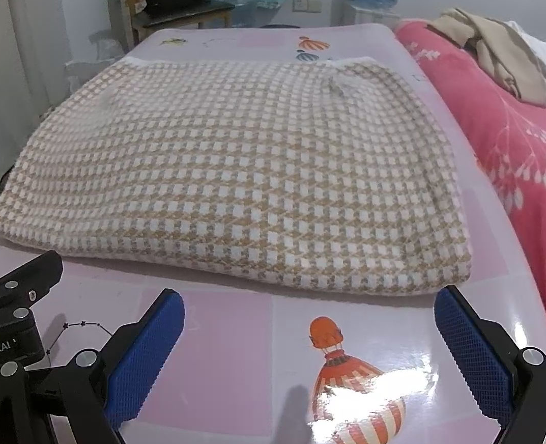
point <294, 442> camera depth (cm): 14.9
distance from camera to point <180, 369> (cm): 17.7
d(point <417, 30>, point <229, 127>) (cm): 57.3
